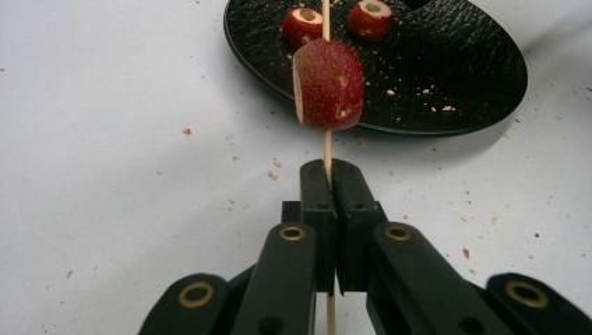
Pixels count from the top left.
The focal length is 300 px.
pixel [98, 272] z distance from camera: 12.0 cm
pixel [55, 321] distance from lens: 10.9 cm
pixel [395, 179] vs pixel [197, 73] closest: Pixel [395, 179]
3D dist pixel [197, 73] to pixel [162, 217]: 10.3 cm
real distance pixel [98, 272] to pixel [55, 321]: 2.0 cm
